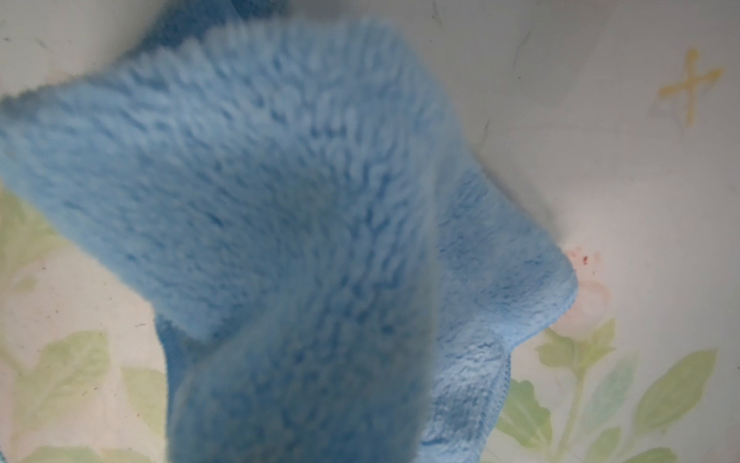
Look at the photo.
Operator: Report the depth value at pixel 621,0. I need it in mm. Tell me briefly.
Robot: The camera sees pixel 621,0 at a depth of 132 millimetres.
Operator: What's the depth of pixel 575,2 in this frame in mm? Tell me briefly.
Robot: Seen from the camera, pixel 575,2 lies at a depth of 129 millimetres.
Operator: Can you measure pixel 661,197 to pixel 621,0 in mm? Tell me briefly.
Robot: The 3D distance between pixel 661,197 and pixel 621,0 comes to 80 millimetres.
